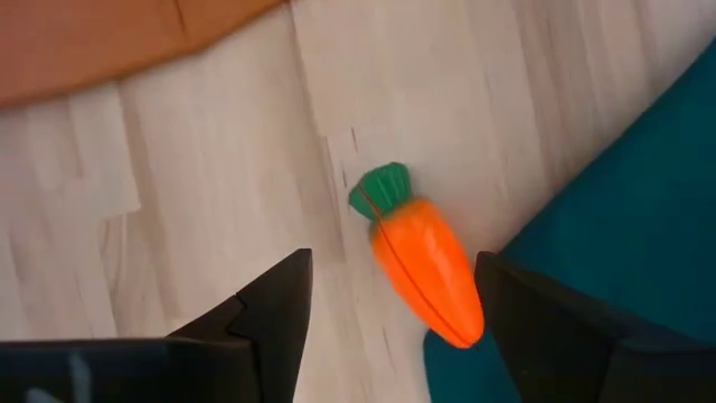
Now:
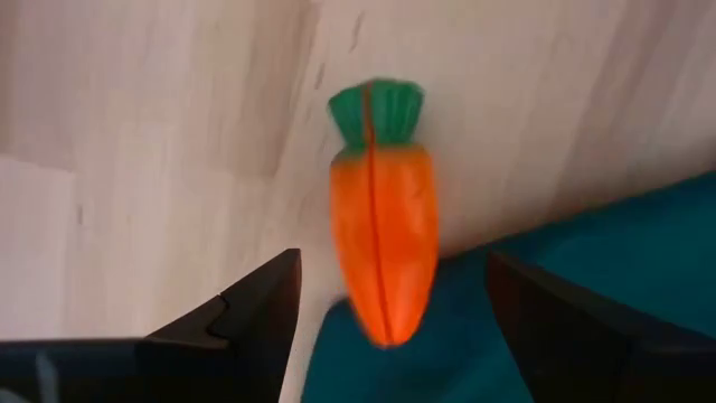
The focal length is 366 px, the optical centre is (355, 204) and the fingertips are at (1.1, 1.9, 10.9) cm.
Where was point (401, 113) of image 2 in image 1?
[390, 187]
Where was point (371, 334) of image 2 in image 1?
[453, 343]
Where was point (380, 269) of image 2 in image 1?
[426, 298]
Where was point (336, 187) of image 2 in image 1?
[376, 251]
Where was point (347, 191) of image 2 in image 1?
[381, 252]
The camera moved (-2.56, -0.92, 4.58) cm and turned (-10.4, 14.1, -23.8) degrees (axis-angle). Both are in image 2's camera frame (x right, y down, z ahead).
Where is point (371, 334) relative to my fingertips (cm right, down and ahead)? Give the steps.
Match in image 1: (453, 343)
Lens distortion: small
Corrected for the turn = (453, 343) rotated by (10.4, -14.1, 23.8) degrees = (314, 278)
Disparity in x = 314 - 371 = -57 px
Pixels from centre = 314 - 355 = -41 px
Depth = (focal length · move right - pixels from centre · move ahead) / disparity = (366 · (-2.56) - (-41) · 4.58) / (-57) = (-936.96 - (-187.78)) / (-57) = -749.18 / (-57) = 13.1 cm
Right of the camera = (x - centre x) · depth / focal length = (371 - 355) · 13.1 / 366 = 0.6 cm
Down from the camera = (y - centre y) · depth / focal length = (334 - 204) · 13.1 / 366 = 4.7 cm
From the fingertips = (right, down, depth) - fingertips = (0.6, 4.7, 13.1) - (1.1, 1.9, 10.9) = (-0.5, 2.8, 2.2) cm
Between the fingers? no
